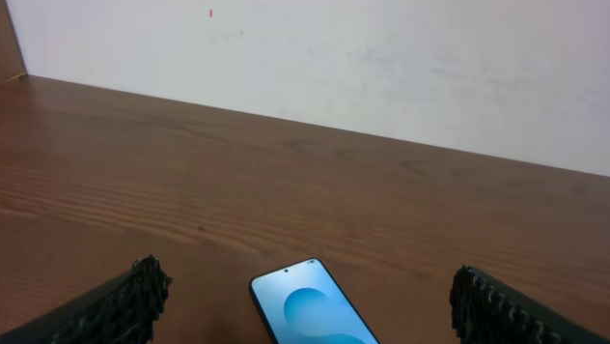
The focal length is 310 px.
Which is closer to the camera if you compare the spot at pixel [520, 187] and the spot at pixel [86, 311]?
=> spot at pixel [86, 311]
By what amount is the spot at pixel [585, 124] deeper than the spot at pixel [507, 242]? Give it in inches. Digits only.
=> 7.5
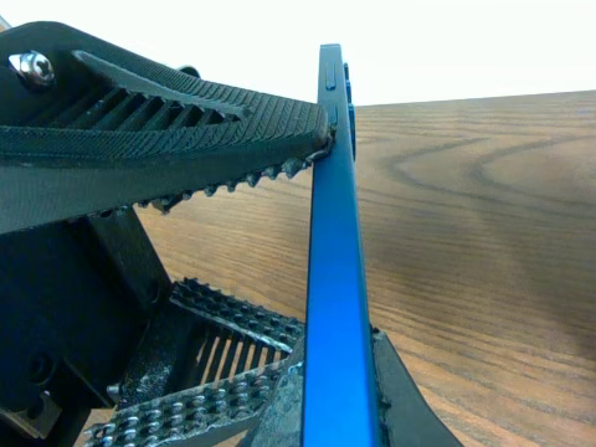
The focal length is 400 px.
Which is closer to the camera if you compare the spot at pixel [370, 239] and the spot at pixel [313, 60]?
=> spot at pixel [370, 239]
By what amount is the spot at pixel [481, 158] deeper than the spot at pixel [491, 378]? Give it in inches. Digits only.
=> 4.5
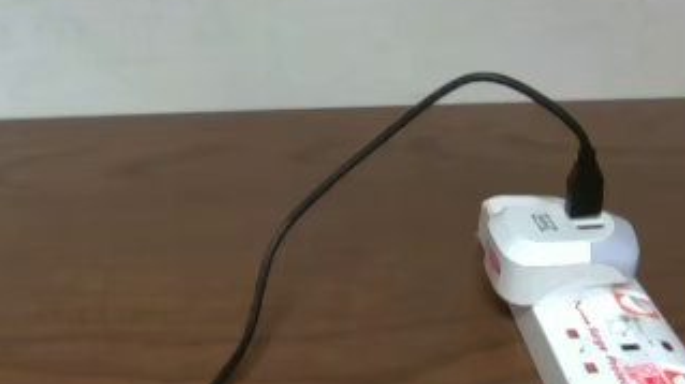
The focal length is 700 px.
Which is closer to the camera if you compare the spot at pixel [33, 292] and the spot at pixel [668, 352]?
=> spot at pixel [668, 352]
